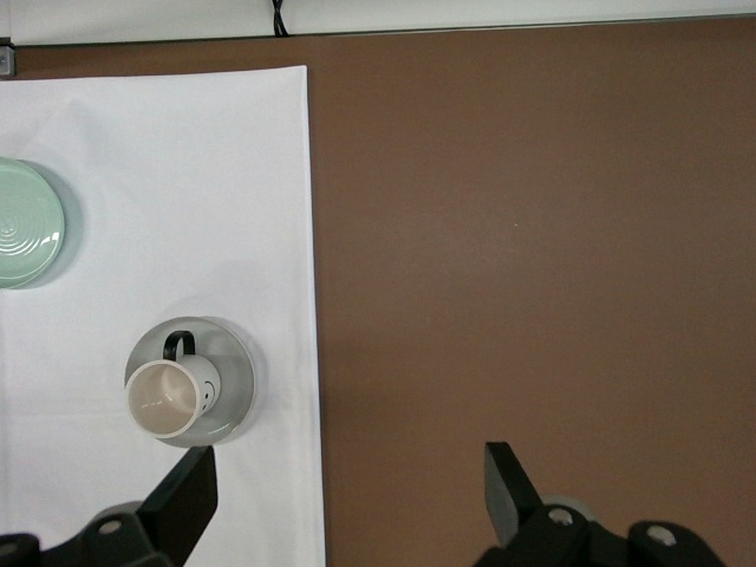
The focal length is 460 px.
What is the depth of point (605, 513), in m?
0.630
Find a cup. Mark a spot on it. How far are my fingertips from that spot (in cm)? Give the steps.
Where the fingertips would meet: at (350, 451), depth: about 16.4 cm
Cup: at (171, 390), depth: about 63.0 cm
Forward = object depth - fingertip depth = 63.0 - 16.4 = 46.6 cm
Right of the fingertips: about -27.9 cm
Down from the fingertips: about 8.6 cm
Distance = sqrt(forward^2 + right^2 + down^2) = sqrt(46.6^2 + (-27.9)^2 + 8.6^2) = 55.0 cm
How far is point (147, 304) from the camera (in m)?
0.653
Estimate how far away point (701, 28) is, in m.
0.623
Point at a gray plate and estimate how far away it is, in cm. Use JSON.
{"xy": [219, 345], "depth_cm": 63.7}
